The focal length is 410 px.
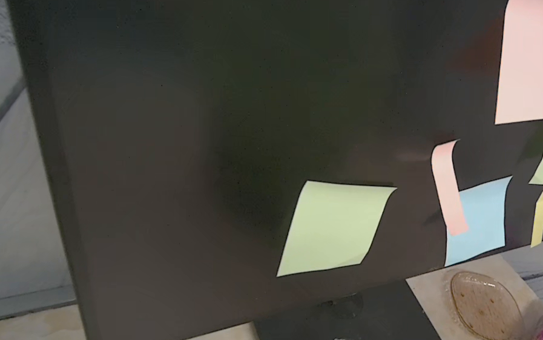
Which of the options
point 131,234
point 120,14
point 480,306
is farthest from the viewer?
point 480,306

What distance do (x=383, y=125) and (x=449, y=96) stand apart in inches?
1.96

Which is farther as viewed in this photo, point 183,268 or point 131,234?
point 183,268

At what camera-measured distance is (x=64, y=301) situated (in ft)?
1.655

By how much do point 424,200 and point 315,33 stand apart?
0.173 metres

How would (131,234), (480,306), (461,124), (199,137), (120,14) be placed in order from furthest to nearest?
(480,306), (461,124), (131,234), (199,137), (120,14)

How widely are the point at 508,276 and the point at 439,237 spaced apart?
44.4 centimetres

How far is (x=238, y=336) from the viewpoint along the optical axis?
1.618 ft

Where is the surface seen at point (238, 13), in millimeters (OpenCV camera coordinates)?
(-11, -61, 190)

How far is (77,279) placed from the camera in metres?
0.258

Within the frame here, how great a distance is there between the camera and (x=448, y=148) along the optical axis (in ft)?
0.935

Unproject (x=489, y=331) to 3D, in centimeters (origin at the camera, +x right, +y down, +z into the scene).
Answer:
(34.3, 24.3, 56.8)

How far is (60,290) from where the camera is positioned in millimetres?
512

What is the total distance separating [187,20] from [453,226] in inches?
9.02

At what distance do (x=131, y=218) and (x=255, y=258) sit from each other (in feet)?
0.284

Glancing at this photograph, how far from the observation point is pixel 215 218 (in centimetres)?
26.0

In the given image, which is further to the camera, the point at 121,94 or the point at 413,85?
the point at 413,85

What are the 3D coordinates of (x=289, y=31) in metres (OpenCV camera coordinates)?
(0.011, -0.059, 0.201)

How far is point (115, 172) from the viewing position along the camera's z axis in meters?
0.222

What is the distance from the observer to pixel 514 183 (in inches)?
13.75

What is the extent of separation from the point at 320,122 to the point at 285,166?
0.109ft

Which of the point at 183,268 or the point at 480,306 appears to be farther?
the point at 480,306

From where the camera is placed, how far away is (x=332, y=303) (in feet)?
1.757
